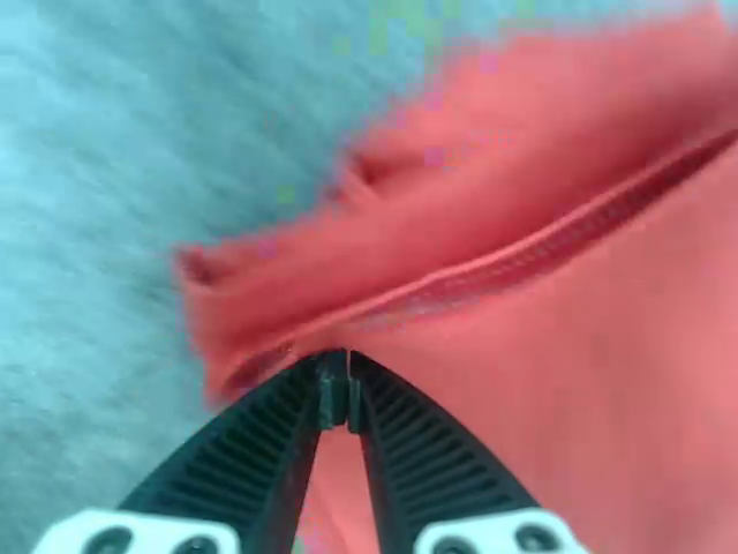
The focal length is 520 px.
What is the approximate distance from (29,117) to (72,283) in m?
0.042

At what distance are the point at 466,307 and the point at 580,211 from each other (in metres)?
0.039

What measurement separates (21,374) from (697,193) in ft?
0.627

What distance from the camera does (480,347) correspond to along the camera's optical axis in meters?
0.147

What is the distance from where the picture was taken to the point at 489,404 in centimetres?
15.2

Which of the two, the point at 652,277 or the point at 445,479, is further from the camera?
the point at 652,277

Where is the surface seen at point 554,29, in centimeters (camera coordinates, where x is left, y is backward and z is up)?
(-4.2, -12.5, 6.0)

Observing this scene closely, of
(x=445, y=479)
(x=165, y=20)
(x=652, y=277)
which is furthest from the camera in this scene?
(x=652, y=277)

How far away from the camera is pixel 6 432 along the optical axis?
0.151 metres

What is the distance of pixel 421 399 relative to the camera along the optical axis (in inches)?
4.38

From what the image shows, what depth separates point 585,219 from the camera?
138 mm

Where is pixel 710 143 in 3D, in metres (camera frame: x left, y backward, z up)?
(-0.085, -0.133, 0.034)

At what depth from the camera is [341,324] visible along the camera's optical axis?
0.142 m

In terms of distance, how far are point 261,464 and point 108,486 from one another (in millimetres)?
98

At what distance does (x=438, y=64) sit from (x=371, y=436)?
0.288 ft

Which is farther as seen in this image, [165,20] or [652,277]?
[652,277]

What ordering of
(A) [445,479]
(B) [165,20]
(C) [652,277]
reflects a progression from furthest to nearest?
(C) [652,277]
(B) [165,20]
(A) [445,479]

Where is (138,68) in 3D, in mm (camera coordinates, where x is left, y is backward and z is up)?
(57, -123, 49)

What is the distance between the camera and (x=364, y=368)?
0.410 ft

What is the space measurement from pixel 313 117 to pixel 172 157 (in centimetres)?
3.7

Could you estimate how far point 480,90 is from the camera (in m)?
0.128

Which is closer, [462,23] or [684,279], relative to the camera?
[462,23]

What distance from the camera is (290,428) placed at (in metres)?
0.103
